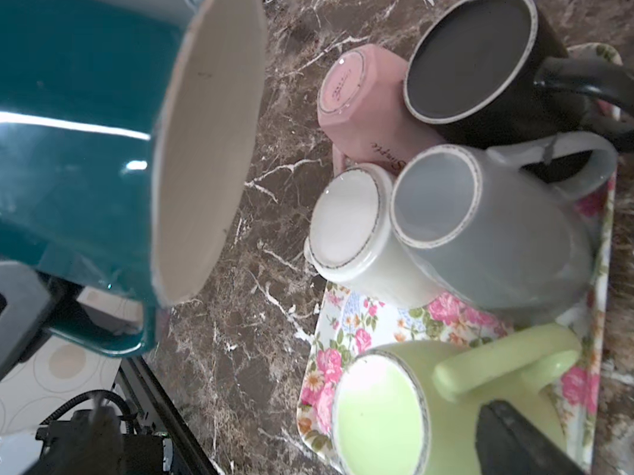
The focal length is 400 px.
(1) If the camera's view of one object were obstructed by the other after lining them up, which would be getting obstructed, the black mug seen at x=499, y=87 or the teal mug seen at x=11, y=76?
Solution: the black mug
(2) To get the teal mug seen at x=11, y=76 out of the picture by the longest sideways route, do I slide it left or right?
Solution: right
(3) If the teal mug seen at x=11, y=76 shifted slightly left in the frame, would the horizontal distance between the teal mug seen at x=11, y=76 and the green mug seen at x=416, y=389 shrink?
Solution: no
